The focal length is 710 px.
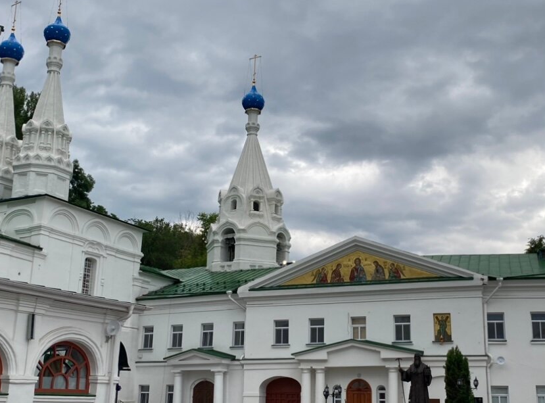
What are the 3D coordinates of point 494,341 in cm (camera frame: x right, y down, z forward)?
(926, 584, 2915)

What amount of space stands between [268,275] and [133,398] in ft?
32.3

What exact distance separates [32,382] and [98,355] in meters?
2.39

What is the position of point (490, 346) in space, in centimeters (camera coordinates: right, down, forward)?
(908, 606, 2918)

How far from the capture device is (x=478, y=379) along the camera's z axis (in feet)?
93.3

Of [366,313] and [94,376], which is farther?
[366,313]

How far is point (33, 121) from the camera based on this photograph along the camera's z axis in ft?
106

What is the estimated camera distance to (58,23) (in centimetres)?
3394

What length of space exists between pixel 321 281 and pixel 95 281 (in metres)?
10.3

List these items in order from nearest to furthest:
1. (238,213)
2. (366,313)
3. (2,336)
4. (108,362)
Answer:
1. (2,336)
2. (108,362)
3. (366,313)
4. (238,213)

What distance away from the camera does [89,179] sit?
50.1m

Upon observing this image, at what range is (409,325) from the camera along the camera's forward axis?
1203 inches

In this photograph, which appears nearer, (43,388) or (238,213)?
(43,388)

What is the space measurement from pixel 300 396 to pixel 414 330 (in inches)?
249

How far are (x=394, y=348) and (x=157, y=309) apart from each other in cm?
1371

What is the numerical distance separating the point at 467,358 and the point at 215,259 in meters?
17.9

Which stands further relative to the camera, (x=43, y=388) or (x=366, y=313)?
(x=366, y=313)

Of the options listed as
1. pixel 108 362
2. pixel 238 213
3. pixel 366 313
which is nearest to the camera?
pixel 108 362

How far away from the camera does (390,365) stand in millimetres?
29218

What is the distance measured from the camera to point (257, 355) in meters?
33.0

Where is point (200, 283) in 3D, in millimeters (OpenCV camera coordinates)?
(-3862, 4404, 38241)

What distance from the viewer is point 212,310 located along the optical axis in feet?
117

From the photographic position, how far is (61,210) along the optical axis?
30.2 m
